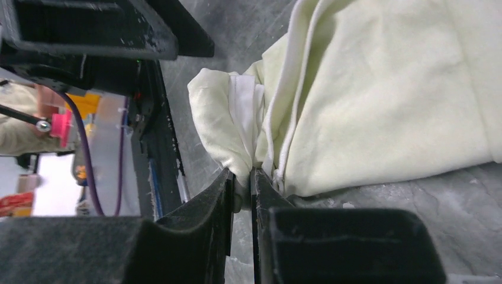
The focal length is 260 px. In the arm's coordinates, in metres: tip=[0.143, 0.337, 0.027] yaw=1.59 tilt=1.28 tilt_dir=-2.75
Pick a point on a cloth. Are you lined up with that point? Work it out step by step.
Cloth: at (379, 71)
Where the gripper would land if lowered straight down: (251, 173)
Gap right in the picture ≈ 0.080 m
Gap up in the picture ≈ 0.033 m
Picture right, in the arm's axes = (cos(yaw), sin(yaw)) = (cos(1.59), sin(1.59)) = (-0.019, 1.000)
Picture up, in the arm's axes = (-sin(yaw), cos(yaw)) = (-1.000, -0.019)
Move = gap right · picture right + gap up · picture up = 0.080 · (-0.019, 1.000) + 0.033 · (-1.000, -0.019) = (-0.035, 0.079) m
New position = tip + move = (0.143, 0.337) + (-0.035, 0.079) = (0.108, 0.416) m
Distance to move = √((-0.035)² + 0.079²) = 0.086 m
Lined up (within 0.02 m)? 0.086 ≥ 0.02, so no
